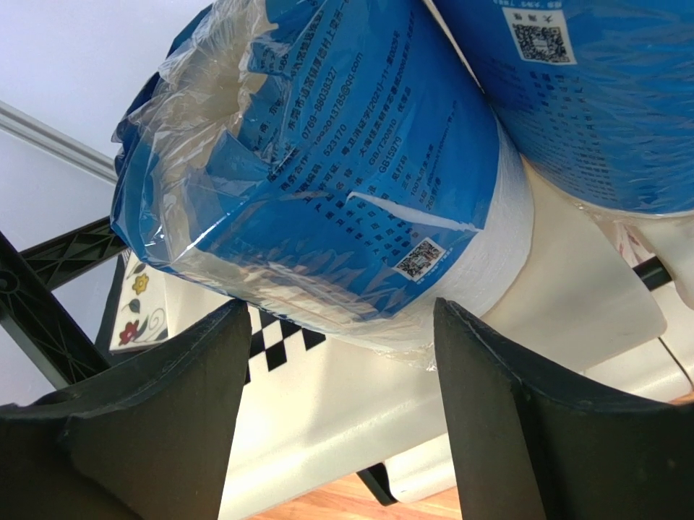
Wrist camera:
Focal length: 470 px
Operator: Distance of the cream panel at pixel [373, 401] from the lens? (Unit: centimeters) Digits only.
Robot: 18.8
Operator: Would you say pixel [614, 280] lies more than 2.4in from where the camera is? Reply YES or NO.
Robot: YES
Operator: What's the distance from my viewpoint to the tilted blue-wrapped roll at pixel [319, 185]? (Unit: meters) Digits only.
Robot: 0.104
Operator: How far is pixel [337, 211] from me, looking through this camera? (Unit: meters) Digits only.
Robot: 0.109
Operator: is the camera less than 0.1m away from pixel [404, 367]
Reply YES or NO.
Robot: NO
